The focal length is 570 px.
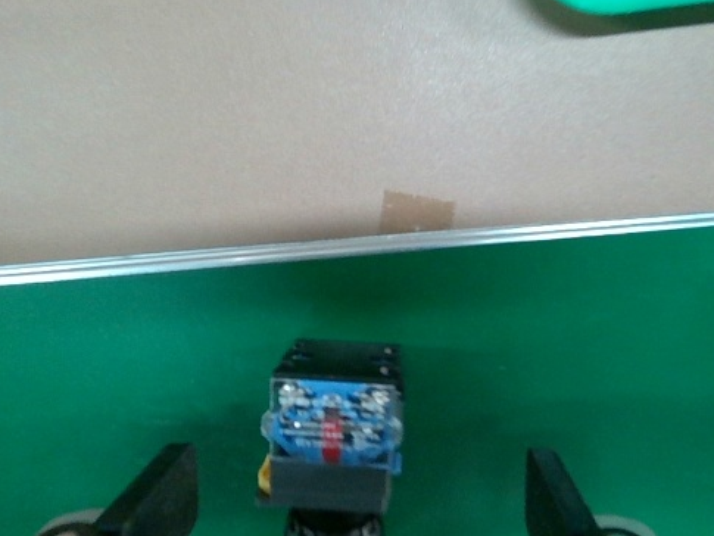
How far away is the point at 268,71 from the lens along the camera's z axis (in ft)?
0.76

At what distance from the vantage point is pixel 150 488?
0.428 ft

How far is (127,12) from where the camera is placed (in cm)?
23.4

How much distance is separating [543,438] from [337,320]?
72mm

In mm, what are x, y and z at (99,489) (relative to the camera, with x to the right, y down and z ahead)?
(-84, 73, 195)

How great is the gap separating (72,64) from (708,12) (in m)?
0.25

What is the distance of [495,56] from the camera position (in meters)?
0.22

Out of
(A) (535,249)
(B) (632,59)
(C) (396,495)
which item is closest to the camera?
(A) (535,249)

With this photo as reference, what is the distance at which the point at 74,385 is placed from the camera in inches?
7.38

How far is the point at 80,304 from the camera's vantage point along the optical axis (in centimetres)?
18.1

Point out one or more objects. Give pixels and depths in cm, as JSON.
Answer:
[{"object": "green-capped button", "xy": [334, 433], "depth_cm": 14.3}]

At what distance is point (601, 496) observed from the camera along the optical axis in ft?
0.56

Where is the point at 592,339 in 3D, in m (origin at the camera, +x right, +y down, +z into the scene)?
(0.069, 0.021, 0.162)

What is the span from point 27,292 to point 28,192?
0.09m

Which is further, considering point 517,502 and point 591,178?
point 591,178

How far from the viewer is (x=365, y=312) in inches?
6.67

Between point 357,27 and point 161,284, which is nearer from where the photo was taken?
point 161,284

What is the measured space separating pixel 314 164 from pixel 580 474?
151 mm
